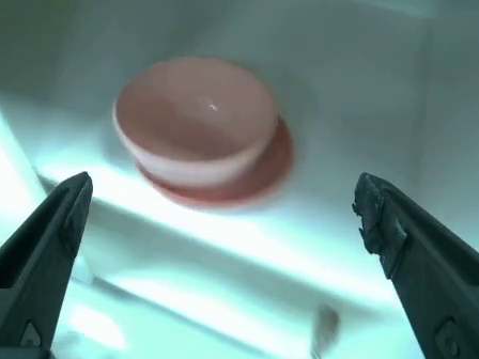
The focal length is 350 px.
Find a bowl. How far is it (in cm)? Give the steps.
Position in the image: (196, 113)
Edges: (155, 64), (240, 174)
Apparent size = √((240 − 155)² + (174 − 64)²) = 139 px
Real size ≈ 12.9 cm
Distance from the camera = focal length × real size / apparent size = 350 × 12.9 / 139 = 32.5 cm
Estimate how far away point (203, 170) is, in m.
0.294
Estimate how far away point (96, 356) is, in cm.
62.5
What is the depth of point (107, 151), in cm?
35.8
